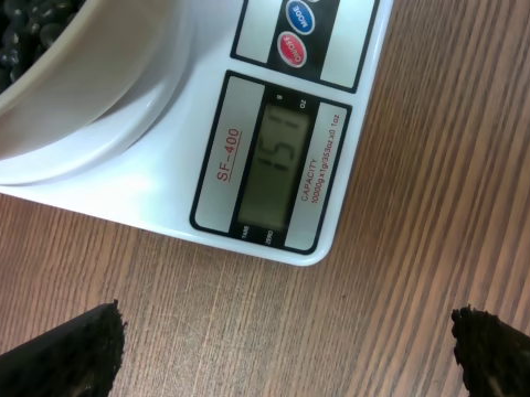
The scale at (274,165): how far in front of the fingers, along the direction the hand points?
Still 7.3 cm.
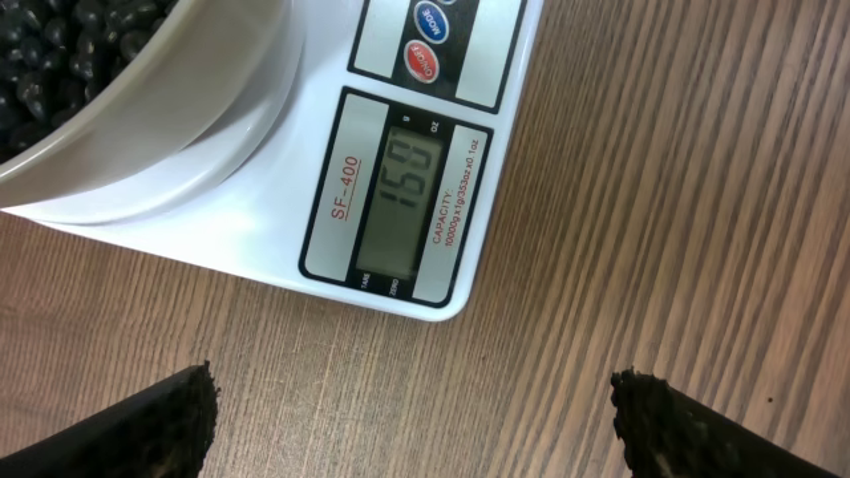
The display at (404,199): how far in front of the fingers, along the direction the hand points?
Still 7.4 cm.
